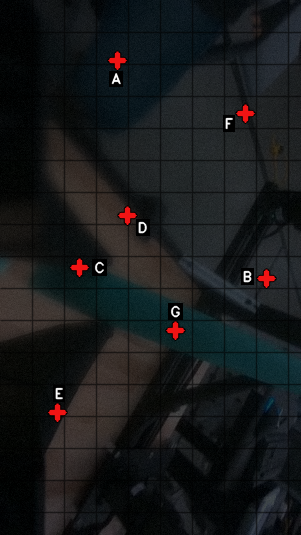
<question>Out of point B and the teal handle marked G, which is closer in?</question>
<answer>the teal handle marked G</answer>
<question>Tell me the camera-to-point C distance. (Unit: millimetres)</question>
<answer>about 101mm</answer>
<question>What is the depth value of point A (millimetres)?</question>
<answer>about 543mm</answer>
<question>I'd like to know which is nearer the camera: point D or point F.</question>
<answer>point D</answer>
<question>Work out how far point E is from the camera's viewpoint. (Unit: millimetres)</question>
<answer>about 63mm</answer>
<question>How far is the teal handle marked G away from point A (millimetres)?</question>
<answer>about 631mm</answer>
